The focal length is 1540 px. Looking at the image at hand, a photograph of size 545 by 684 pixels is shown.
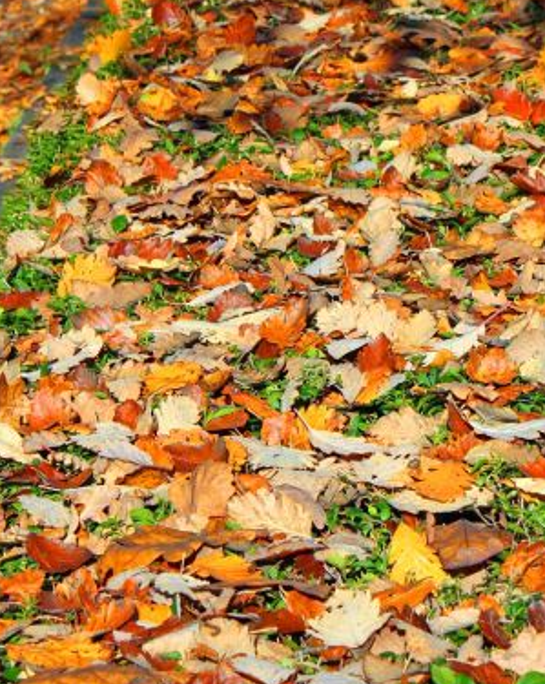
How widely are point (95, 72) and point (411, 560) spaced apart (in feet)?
10.7

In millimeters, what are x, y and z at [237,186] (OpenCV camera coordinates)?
(-98, -437, 4345)

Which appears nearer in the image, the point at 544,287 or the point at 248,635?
the point at 248,635

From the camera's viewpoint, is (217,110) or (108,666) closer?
(108,666)

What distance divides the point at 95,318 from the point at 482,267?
0.97m

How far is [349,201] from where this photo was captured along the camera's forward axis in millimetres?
4230

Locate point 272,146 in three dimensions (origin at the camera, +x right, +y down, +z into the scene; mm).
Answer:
(0, -598, 4712)

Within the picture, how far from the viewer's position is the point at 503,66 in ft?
17.0

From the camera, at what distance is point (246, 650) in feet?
8.54

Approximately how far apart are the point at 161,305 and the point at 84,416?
1.89 ft

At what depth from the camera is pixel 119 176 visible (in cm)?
466

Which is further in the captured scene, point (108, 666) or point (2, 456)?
point (2, 456)

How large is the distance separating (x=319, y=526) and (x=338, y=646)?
360 millimetres

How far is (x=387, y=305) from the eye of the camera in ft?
12.0

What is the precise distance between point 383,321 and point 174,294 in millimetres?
660

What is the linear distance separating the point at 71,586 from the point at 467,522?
2.42 feet

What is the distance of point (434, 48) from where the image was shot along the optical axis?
5.38 metres

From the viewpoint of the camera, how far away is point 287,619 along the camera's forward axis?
2.64m

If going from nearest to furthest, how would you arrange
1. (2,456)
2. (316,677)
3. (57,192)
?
1. (316,677)
2. (2,456)
3. (57,192)

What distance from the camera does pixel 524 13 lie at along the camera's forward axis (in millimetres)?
5714

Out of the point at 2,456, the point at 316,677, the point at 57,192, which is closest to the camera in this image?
the point at 316,677

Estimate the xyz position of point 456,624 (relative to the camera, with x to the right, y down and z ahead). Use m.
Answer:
(0.31, 0.48, 2.63)

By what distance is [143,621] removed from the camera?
2.69 meters
